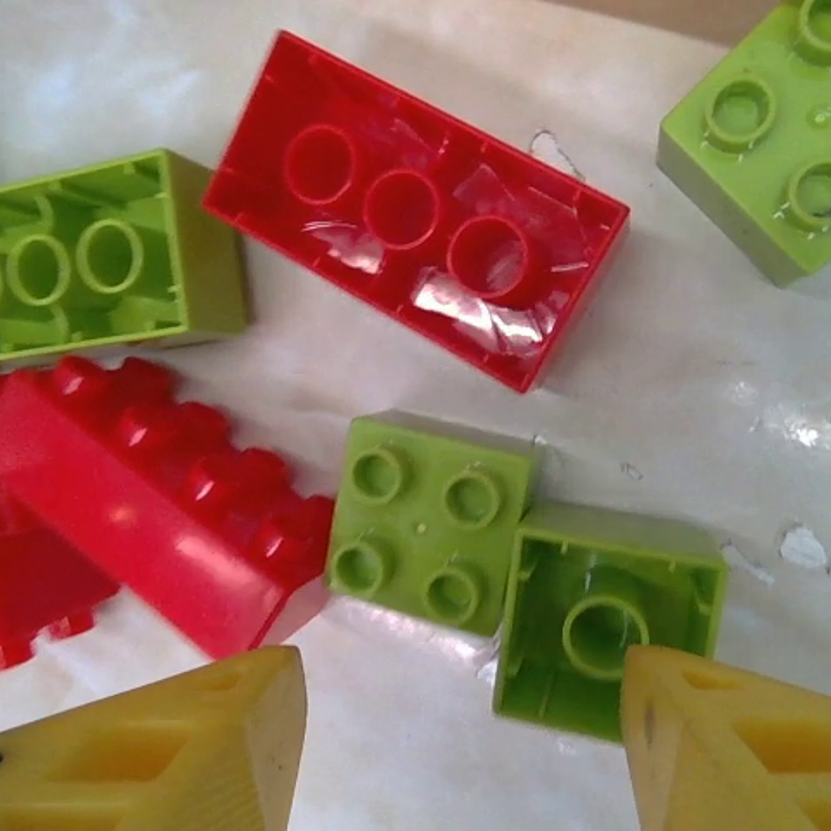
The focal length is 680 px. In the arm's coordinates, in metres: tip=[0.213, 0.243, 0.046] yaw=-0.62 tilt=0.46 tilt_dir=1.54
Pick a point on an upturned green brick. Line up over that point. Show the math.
Upturned green brick: at (606, 632)
Spot straight below the gripper: (489, 637)
Gap right in the image ≈ 0.018 m
Gap up in the image ≈ -0.001 m
Image right, in the arm's axes = (cos(yaw), sin(yaw)) = (cos(-0.62), sin(-0.62)) = (0.814, -0.581)
Image up, in the arm's axes = (-sin(yaw), cos(yaw)) = (0.581, 0.814)
Move = gap right × image right + gap up × image up = 0.018 × (0.814, -0.581) + (-0.001) × (0.581, 0.814) = (0.014, -0.011) m
Goal = tip + move = (0.213, 0.243) + (0.014, -0.011) = (0.227, 0.232) m
Length of the move = √(0.014² + (-0.011)²) = 0.018 m
Lined up already (within 0.02 m)? 0.018 < 0.02, so yes
